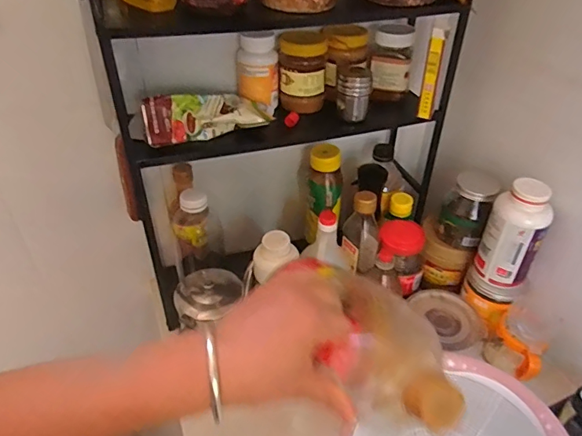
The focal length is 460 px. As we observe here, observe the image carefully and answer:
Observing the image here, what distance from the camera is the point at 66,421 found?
310 mm

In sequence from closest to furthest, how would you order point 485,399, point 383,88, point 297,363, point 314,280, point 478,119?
1. point 297,363
2. point 314,280
3. point 485,399
4. point 383,88
5. point 478,119

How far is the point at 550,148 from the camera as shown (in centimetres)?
77.5

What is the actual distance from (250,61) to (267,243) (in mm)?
278

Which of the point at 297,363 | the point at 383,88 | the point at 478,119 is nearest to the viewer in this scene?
the point at 297,363

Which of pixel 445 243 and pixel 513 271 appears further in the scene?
pixel 445 243

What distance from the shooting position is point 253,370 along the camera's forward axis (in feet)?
0.991

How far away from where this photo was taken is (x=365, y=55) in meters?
0.726

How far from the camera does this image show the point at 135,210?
667mm

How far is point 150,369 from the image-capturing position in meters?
0.325

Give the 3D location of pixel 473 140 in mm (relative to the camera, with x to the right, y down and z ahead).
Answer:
(336, -144, 835)

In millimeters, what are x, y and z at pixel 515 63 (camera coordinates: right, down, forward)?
(388, -268, 781)

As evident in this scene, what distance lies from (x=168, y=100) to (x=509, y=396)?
24.03 inches

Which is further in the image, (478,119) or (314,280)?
(478,119)

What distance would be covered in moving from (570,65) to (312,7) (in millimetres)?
466

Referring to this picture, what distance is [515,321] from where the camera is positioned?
0.713m

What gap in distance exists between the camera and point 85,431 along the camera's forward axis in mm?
317

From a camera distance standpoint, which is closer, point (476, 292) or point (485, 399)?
point (485, 399)

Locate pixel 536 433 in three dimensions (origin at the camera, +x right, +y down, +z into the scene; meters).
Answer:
(0.322, 0.284, 0.592)

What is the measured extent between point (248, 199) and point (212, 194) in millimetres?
72

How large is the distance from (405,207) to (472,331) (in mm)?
238

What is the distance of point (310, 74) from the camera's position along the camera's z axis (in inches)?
27.13

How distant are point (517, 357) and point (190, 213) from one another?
1.844ft
